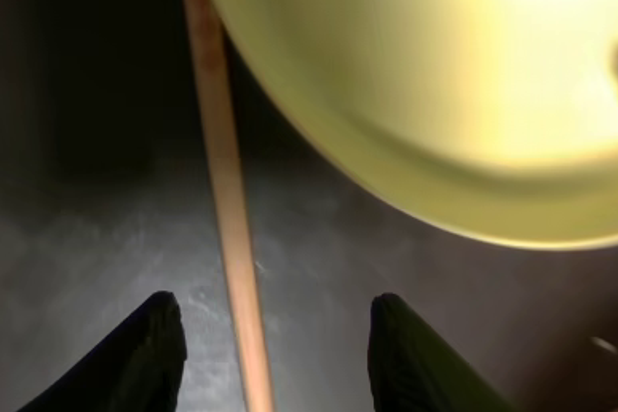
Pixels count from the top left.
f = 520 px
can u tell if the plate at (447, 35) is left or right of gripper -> Going by the photo, right.
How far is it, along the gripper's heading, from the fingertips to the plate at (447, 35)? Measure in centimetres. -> About 5.6 cm, forward only.
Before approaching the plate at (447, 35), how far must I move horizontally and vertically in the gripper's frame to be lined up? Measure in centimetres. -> Move the gripper 4.5 cm to the right and 3.9 cm up.
